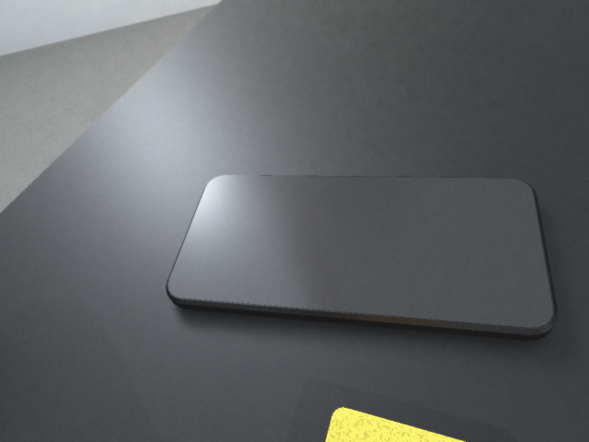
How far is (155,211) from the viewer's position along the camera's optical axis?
0.24m

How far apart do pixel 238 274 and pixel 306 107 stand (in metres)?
0.12

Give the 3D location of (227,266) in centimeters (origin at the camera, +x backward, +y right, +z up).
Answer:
(-19.6, -2.9, -2.0)

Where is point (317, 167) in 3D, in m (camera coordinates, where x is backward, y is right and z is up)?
(-0.235, 0.012, 0.028)

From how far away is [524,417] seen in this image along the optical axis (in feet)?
0.48

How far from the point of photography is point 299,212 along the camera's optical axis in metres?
0.21

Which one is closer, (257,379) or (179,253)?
(257,379)

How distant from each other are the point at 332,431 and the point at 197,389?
0.06 m

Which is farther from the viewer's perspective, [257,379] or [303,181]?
[303,181]

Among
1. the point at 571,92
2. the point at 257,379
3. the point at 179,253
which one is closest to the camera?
the point at 257,379

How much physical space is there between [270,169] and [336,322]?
0.318 feet

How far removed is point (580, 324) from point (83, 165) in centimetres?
26.5

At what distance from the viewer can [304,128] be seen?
10.09 inches

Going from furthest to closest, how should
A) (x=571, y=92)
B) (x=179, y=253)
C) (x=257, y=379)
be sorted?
(x=571, y=92), (x=179, y=253), (x=257, y=379)

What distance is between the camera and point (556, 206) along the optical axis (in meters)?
0.19

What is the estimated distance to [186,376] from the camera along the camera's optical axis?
17.7 cm

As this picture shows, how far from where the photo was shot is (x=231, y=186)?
22.6cm

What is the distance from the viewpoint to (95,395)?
0.18 m

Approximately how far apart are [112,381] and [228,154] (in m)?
0.13

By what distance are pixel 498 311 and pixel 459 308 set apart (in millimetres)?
13

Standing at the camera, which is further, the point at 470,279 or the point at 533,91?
the point at 533,91

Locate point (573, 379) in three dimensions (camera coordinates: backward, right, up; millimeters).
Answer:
(-151, 94, -53)

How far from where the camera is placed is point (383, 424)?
129mm
